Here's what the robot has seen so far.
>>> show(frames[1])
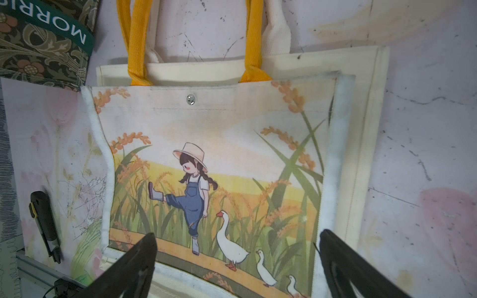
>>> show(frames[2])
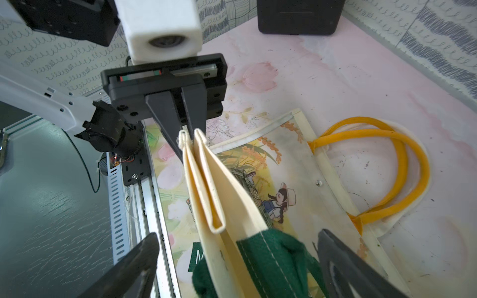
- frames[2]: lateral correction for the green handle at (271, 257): right
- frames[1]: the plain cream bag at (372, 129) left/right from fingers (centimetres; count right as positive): 12.1
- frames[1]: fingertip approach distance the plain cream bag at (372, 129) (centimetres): 7.9
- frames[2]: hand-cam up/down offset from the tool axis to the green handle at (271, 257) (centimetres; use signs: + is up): -0.2
